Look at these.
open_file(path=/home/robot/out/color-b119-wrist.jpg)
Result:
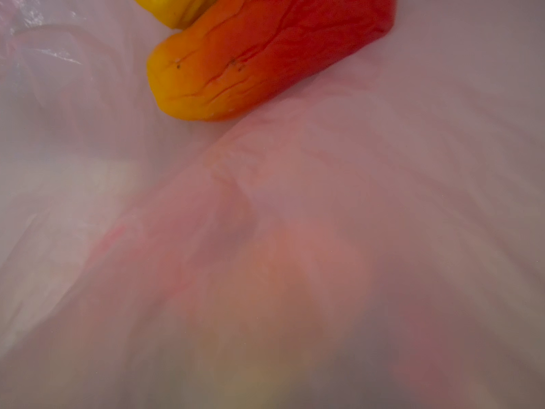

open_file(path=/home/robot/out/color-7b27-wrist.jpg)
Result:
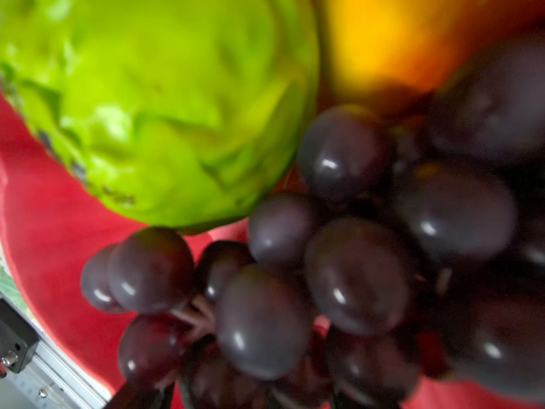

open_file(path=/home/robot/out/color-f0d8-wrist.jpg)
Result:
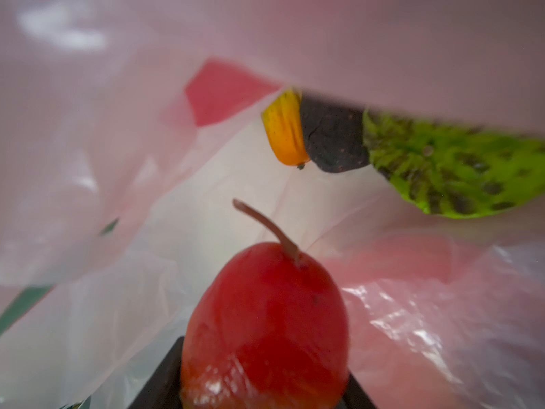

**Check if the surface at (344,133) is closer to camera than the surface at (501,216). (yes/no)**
no

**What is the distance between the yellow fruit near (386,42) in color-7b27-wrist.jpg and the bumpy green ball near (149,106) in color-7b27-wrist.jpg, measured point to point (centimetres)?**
approximately 5.0 cm

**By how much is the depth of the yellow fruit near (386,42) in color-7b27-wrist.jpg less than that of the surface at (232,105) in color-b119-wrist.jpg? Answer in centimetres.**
6.1 cm

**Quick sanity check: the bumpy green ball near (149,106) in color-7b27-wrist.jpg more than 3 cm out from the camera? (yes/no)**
yes

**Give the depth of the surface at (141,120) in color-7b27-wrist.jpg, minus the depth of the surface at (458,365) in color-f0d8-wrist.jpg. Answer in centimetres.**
-5.8 cm

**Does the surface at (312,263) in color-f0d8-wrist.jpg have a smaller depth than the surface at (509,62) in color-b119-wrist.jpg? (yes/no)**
yes

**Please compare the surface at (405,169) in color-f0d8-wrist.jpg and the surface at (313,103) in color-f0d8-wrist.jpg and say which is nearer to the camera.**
the surface at (405,169) in color-f0d8-wrist.jpg

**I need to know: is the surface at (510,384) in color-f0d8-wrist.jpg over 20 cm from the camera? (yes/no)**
no

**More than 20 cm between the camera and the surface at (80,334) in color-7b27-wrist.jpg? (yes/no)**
no

